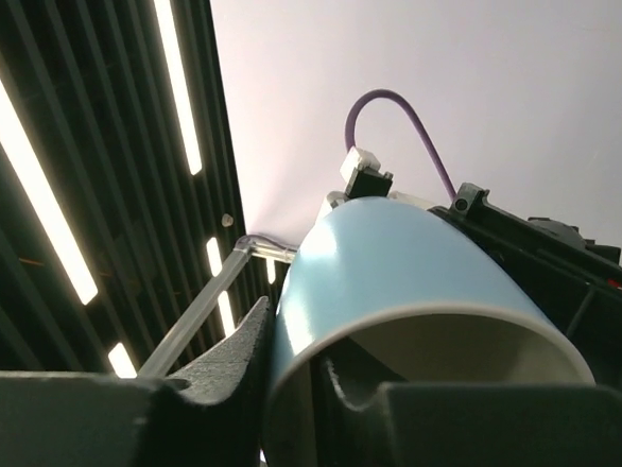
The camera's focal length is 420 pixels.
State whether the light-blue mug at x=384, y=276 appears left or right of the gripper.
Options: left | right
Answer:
right
